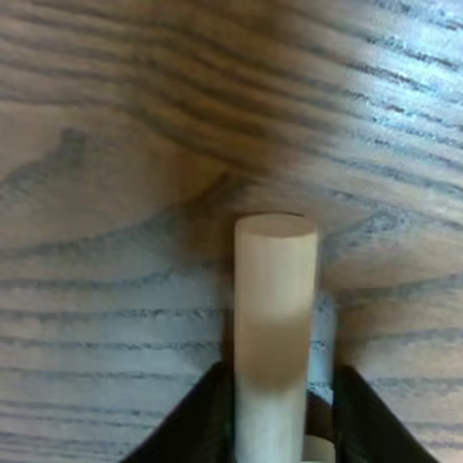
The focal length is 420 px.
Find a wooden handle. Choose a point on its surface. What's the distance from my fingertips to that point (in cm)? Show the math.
Where the fingertips would meet: at (282, 380), depth ≈ 9.5 cm
Wooden handle: at (277, 237), depth ≈ 7.4 cm
Forward = object depth - fingertip depth = 7.4 - 9.5 = -2.1 cm
Right of the fingertips ≈ -0.1 cm
Down from the fingertips ≈ -3.3 cm
Distance = sqrt(forward^2 + right^2 + down^2) = sqrt((-2.1)^2 + (-0.1)^2 + (-3.3)^2) = 3.9 cm
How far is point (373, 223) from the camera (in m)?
0.086
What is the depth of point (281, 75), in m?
0.076
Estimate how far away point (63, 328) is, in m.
0.096
